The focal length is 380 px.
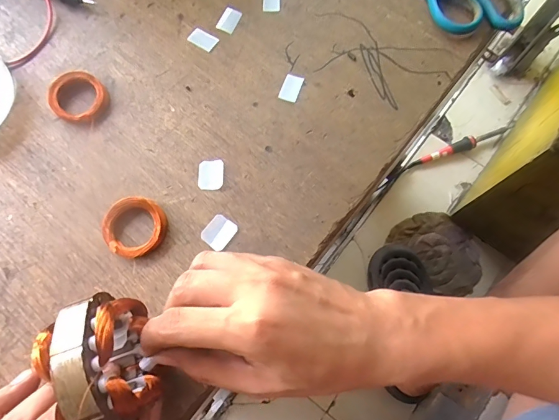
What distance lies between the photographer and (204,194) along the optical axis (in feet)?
0.984

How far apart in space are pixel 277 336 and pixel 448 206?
2.348ft

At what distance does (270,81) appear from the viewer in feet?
1.083

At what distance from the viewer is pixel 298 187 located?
11.86 inches

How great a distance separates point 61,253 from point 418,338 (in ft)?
0.847

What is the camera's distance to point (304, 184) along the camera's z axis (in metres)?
0.303

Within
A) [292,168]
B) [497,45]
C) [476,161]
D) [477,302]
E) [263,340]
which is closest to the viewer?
[263,340]

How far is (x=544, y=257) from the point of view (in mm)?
440

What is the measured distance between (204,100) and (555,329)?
30.5 centimetres

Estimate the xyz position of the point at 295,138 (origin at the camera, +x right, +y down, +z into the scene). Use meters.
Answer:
(0.013, -0.059, 0.314)

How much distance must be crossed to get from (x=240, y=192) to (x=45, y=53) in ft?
0.716

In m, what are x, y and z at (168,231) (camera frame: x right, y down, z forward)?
(-0.085, 0.016, 0.292)

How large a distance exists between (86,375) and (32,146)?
21.3 centimetres

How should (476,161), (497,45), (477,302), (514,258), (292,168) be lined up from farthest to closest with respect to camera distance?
(497,45), (476,161), (514,258), (292,168), (477,302)

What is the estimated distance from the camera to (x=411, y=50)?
339 millimetres

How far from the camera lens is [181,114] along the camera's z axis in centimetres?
32.1

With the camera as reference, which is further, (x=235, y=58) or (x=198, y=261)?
(x=235, y=58)

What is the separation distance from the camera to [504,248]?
75.0cm

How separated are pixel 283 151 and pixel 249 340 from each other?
165 mm

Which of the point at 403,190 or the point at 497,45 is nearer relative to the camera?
the point at 403,190

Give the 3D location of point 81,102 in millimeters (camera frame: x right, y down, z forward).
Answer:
(-167, -90, 322)

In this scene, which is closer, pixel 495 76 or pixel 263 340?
pixel 263 340

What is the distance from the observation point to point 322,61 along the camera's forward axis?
336mm
